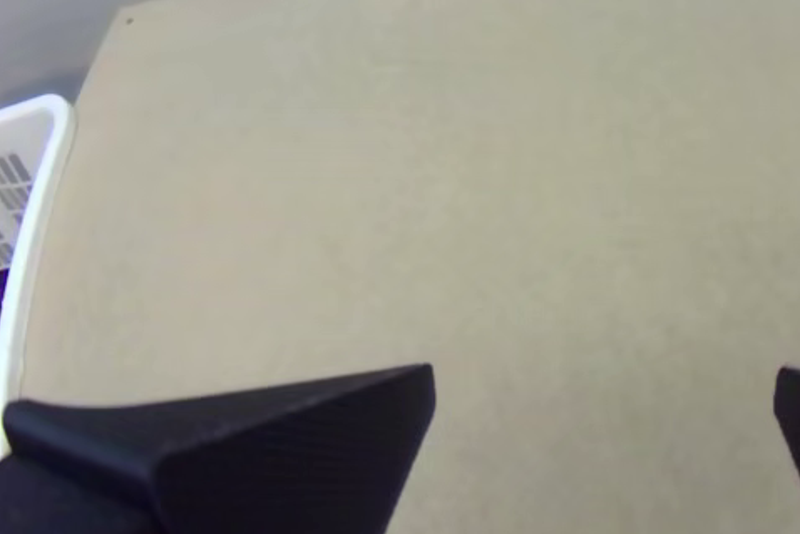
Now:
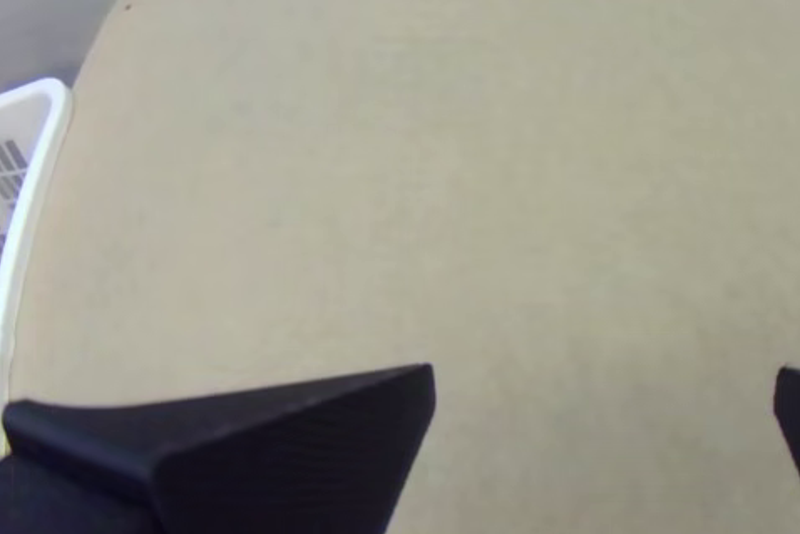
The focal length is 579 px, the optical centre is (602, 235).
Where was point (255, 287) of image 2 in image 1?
[257, 305]
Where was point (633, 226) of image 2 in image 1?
[628, 250]
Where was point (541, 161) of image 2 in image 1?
[539, 183]
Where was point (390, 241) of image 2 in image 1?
[390, 263]
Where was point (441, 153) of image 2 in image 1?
[440, 174]
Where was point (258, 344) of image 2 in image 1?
[261, 362]
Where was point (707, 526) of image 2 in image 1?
out of view
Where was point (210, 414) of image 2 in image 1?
on the gripper
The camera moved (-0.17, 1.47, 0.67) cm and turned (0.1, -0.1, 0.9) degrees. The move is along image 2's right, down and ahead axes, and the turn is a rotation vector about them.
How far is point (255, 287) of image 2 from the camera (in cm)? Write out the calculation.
Same point in image 1: (257, 305)
Lens distortion: too large to triangulate
Depth ≈ 27.3 cm
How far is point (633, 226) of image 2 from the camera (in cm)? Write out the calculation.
Same point in image 1: (628, 250)
Lens distortion: small
With the camera's turn undone = (628, 250) rotated by (-0.1, 0.1, -0.9) degrees = (629, 251)
Shift in y = 251 - 226 = 25 px
Pixels from centre = 251 - 235 = 16 px
Depth = (focal length * move down - pixels from centre * move ahead) / shift = (579 * 1.47 - 16 * 0.67) / 25 = (851.13 - 10.72) / 25 = 840.41 / 25 = 33.6 cm
